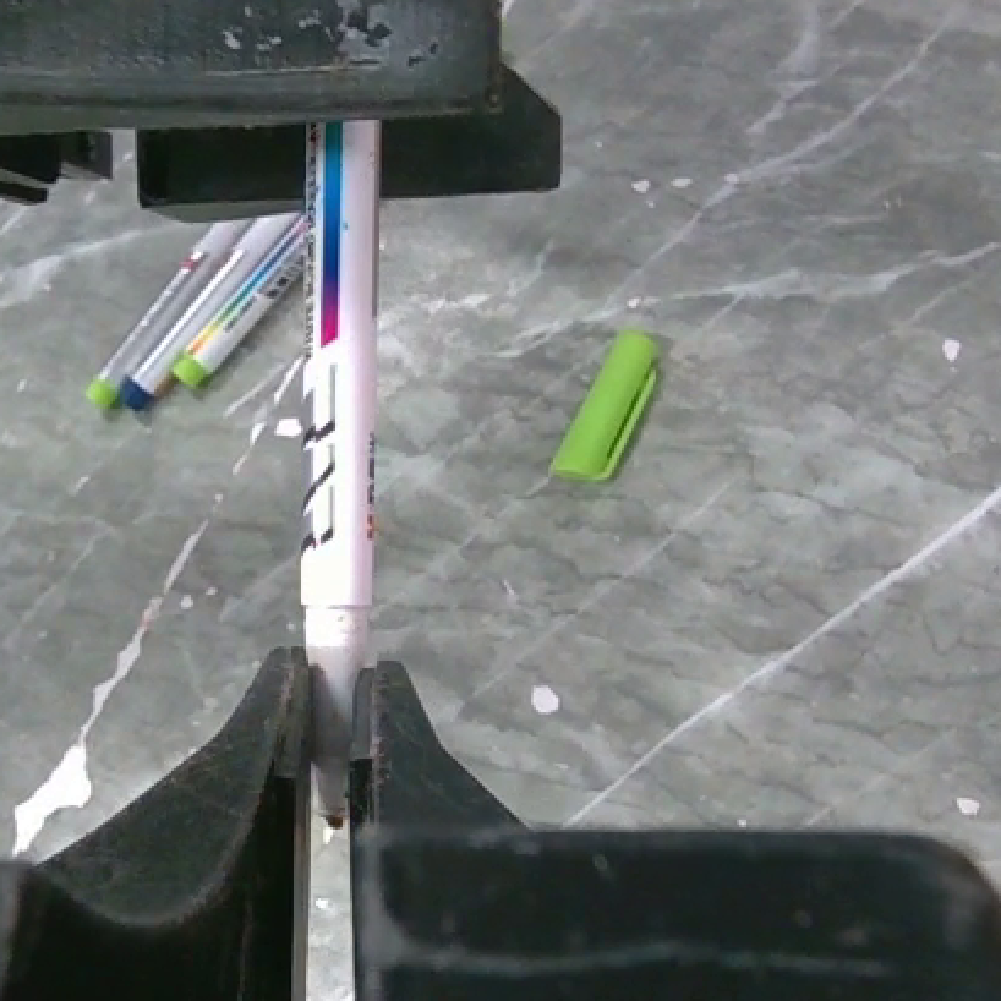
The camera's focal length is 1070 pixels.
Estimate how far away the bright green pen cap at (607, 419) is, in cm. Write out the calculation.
Physical size: about 4.2 cm
Edges: (578, 478), (649, 336)
Size in the image = sqrt((649 - 578)^2 + (478 - 336)^2) = 159 px
Distance = focal length * physical size / size in the image = 1070 * 4.2 / 159 = 28.3 cm
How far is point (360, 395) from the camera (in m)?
0.146
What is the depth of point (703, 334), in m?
0.280
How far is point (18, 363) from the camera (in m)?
0.364
